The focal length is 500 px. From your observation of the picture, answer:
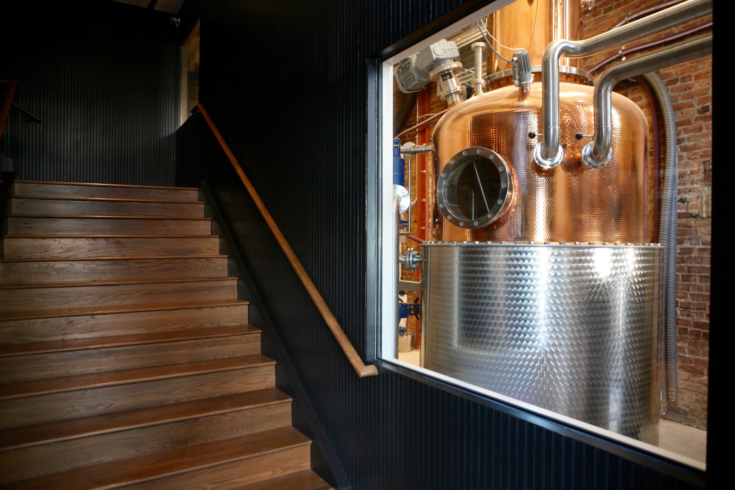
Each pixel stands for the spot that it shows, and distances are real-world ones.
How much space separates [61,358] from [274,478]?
126cm

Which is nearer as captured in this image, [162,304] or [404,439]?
[404,439]

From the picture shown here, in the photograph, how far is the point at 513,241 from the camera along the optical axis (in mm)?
2035

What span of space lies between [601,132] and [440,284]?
90cm

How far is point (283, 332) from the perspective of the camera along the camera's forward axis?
2.97 m

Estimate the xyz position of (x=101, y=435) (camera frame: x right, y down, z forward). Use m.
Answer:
(-1.18, 0.85, 2.21)

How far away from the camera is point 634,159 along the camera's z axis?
6.85 ft

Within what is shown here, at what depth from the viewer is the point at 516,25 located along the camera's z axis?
226 cm

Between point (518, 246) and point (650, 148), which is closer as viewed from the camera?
point (518, 246)

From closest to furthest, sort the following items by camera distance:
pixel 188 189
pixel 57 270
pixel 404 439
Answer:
pixel 404 439 < pixel 57 270 < pixel 188 189

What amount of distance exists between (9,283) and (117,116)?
3.68m

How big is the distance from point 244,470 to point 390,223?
4.34ft

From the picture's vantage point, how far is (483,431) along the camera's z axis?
163 cm

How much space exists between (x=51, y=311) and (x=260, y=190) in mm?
1422

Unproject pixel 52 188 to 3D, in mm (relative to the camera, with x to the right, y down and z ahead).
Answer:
(-2454, -442, 3883)

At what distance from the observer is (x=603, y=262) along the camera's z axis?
1.93 m

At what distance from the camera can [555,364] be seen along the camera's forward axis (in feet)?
6.24

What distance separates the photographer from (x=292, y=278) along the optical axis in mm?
2846

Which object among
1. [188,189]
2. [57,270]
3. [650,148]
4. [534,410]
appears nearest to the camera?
[534,410]

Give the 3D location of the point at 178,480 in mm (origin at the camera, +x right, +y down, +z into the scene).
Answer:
(-816, 1014, 2150)

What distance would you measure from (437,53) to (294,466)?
2.18 metres

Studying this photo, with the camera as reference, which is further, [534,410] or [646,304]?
[646,304]

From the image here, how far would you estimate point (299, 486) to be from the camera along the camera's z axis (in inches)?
91.0
